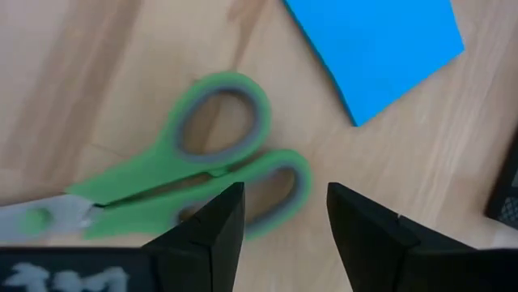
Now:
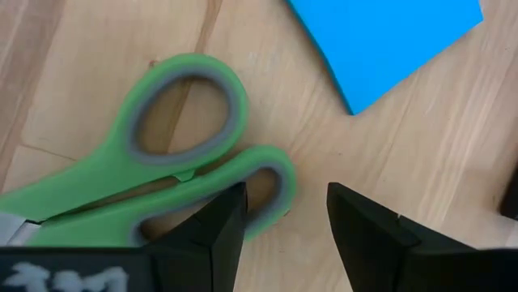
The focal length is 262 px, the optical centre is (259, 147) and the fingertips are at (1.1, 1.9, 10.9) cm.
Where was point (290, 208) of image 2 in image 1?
[304, 205]
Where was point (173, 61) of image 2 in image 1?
[213, 78]
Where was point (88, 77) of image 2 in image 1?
[145, 90]
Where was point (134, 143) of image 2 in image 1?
[178, 143]
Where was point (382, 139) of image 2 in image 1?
[381, 147]
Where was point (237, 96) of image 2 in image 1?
[263, 106]
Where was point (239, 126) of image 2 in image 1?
[263, 131]
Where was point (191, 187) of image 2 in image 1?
[222, 182]
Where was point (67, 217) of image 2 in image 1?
[123, 203]
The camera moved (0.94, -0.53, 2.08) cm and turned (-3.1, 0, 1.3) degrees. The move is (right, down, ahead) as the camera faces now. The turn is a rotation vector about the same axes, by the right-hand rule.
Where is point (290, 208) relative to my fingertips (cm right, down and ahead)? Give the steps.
Match in image 1: (304, 205)
Lens distortion: small
Corrected for the turn = (304, 205) rotated by (3.1, 0, -1.3) degrees = (305, 189)
Shift in y = 189 - 208 = -19 px
Pixels from centre = 189 - 147 = 42 px
Depth = (focal length * move down - pixels from centre * move ahead) / shift = (262 * (-0.53) - 42 * 2.08) / (-19) = (-138.86 - 87.36) / (-19) = -226.22 / (-19) = 11.9 cm
Right of the camera = (x - centre x) * depth / focal length = (290 - 259) * 11.9 / 262 = 1.4 cm
Down from the camera = (y - centre y) * depth / focal length = (208 - 147) * 11.9 / 262 = 2.8 cm
From the fingertips = (right, down, depth) - fingertips = (1.4, 2.8, 11.9) - (1.1, 1.9, 10.9) = (0.3, 0.9, 1.0) cm
If I closed now, would that point be between the fingertips? maybe
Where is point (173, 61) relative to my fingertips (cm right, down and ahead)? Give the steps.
Match in image 1: (213, 78)
Lens distortion: small
Corrected for the turn = (213, 78) rotated by (3.1, 0, -1.3) degrees = (211, 64)
Shift in x = 211 - 173 = 38 px
Pixels from centre = 211 - 259 = -48 px
Depth = (focal length * move right - pixels from centre * move ahead) / shift = (262 * 0.94 - (-48) * 2.08) / 38 = (246.28 - (-99.84)) / 38 = 346.12 / 38 = 9.1 cm
Right of the camera = (x - centre x) * depth / focal length = (173 - 259) * 9.1 / 262 = -3.0 cm
Down from the camera = (y - centre y) * depth / focal length = (61 - 147) * 9.1 / 262 = -3.0 cm
From the fingertips = (right, down, depth) - fingertips = (-3.0, -3.0, 9.1) - (1.1, 1.9, 10.9) = (-4.1, -4.9, -1.8) cm
If I closed now, would that point be between the fingertips? no
